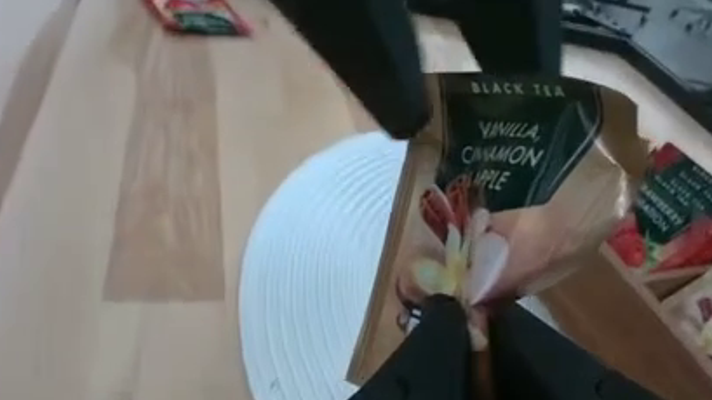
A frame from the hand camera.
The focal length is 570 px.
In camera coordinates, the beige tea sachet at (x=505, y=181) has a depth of 10.9 cm.
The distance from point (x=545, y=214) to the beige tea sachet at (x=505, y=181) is 1.0 cm.
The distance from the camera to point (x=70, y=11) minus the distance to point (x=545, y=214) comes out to 30.9 cm.
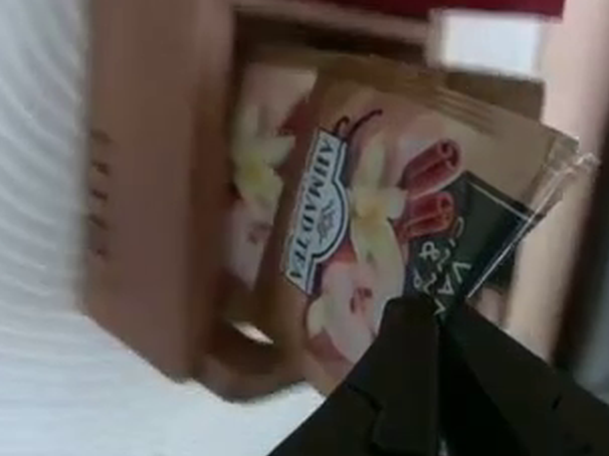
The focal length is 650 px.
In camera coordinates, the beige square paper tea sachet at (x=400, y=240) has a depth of 12.4 cm.
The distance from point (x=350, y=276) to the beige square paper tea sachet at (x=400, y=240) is 1.5 cm.
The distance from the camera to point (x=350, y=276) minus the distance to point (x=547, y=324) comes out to -24.6 cm.
